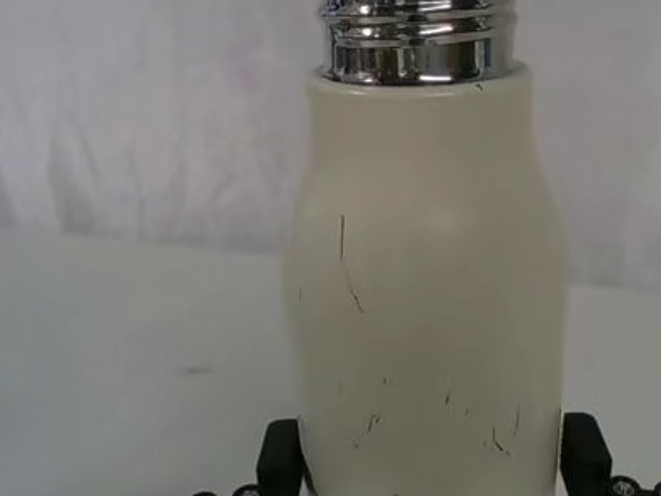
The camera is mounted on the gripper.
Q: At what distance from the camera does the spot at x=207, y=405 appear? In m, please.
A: 0.381 m
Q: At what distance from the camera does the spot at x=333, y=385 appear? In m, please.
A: 0.142 m
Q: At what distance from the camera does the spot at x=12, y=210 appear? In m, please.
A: 0.757 m
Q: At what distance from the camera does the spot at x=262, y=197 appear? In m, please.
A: 0.620 m
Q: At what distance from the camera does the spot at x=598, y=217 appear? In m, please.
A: 0.493 m
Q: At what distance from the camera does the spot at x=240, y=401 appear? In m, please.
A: 0.380 m
